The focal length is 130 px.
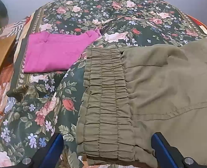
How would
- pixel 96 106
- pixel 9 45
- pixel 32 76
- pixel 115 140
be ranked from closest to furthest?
pixel 115 140, pixel 96 106, pixel 32 76, pixel 9 45

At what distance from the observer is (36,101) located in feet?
0.84

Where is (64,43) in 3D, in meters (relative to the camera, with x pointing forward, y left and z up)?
(0.395, 0.126, 0.136)

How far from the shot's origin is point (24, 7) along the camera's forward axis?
3.554 feet

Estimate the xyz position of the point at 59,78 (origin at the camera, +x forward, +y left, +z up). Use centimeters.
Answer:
(32.3, 11.3, 1.6)

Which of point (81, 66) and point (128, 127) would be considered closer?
point (128, 127)

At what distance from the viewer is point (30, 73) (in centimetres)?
31.6

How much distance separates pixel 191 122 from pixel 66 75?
0.663ft

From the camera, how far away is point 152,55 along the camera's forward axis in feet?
0.61

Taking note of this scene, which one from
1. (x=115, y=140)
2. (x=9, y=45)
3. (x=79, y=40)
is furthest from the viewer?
(x=9, y=45)

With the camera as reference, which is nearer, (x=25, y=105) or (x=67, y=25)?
(x=25, y=105)

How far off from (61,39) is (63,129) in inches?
13.49

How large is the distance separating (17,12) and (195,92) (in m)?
1.69

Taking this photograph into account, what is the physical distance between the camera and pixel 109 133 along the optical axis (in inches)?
4.28

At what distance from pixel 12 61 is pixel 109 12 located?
49.4 centimetres

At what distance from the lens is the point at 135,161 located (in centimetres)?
9.9

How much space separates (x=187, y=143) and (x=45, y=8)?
2.435ft

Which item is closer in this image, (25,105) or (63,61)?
(25,105)

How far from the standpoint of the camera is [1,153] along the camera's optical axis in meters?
0.16

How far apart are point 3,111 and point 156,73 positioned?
431mm

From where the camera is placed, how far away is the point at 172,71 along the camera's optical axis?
6.81 inches

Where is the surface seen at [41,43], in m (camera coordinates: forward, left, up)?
(0.368, 0.195, 0.133)

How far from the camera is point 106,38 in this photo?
0.975 feet
